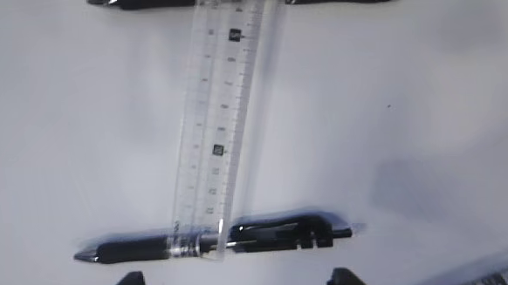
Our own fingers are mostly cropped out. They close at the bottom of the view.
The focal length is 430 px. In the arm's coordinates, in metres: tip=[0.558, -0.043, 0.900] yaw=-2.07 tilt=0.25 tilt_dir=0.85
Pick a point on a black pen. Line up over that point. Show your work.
Black pen: at (257, 240)
Where the gripper would land: (276, 176)
Gap right in the picture ~ -0.007 m
Gap up in the picture ~ -0.030 m
Picture right, in the arm's axes = (cos(yaw), sin(yaw)) = (cos(-2.07), sin(-2.07)) = (-0.479, -0.878)
Picture up, in the arm's axes = (-sin(yaw), cos(yaw)) = (0.878, -0.479)
Move = gap right * picture right + gap up * picture up = -0.007 * (-0.479, -0.878) + (-0.030) * (0.878, -0.479) = (-0.023, 0.021) m
New position = tip + move = (0.558, -0.043) + (-0.023, 0.021) = (0.535, -0.022) m
Distance to move = sqrt((-0.023)**2 + 0.021**2) = 0.031 m
Already lined up (within 0.02 m)? 0.031 >= 0.02, so no
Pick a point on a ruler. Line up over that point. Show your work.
Ruler: at (219, 122)
Where the gripper would land: (276, 176)
Gap right in the picture ~ -0.028 m
Gap up in the picture ~ 0.025 m
Picture right, in the arm's axes = (cos(yaw), sin(yaw)) = (cos(-2.07), sin(-2.07)) = (-0.479, -0.878)
Picture up, in the arm's axes = (-sin(yaw), cos(yaw)) = (0.878, -0.479)
Move = gap right * picture right + gap up * picture up = -0.028 * (-0.479, -0.878) + 0.025 * (0.878, -0.479) = (0.035, 0.013) m
New position = tip + move = (0.558, -0.043) + (0.035, 0.013) = (0.593, -0.030) m
Distance to move = sqrt(0.035**2 + 0.013**2) = 0.037 m
Already lined up (within 0.02 m)? 0.037 >= 0.02, so no
